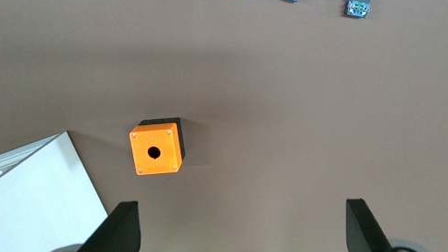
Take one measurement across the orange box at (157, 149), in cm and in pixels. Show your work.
Actual size ≈ 9.0 cm
Opposite edges: (155, 120), (159, 172)
Apparent size = sqrt((159 - 155)^2 + (172 - 120)^2) = 52 px
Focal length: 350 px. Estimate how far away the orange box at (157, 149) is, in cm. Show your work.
Distance = focal length * actual size / apparent size = 350 * 9.0 / 52 = 60.6 cm
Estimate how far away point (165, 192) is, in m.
0.665
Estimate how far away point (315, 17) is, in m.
0.596
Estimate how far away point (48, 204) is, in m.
0.526
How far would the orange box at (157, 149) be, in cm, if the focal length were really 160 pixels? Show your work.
Distance = focal length * actual size / apparent size = 160 * 9.0 / 52 = 27.7 cm
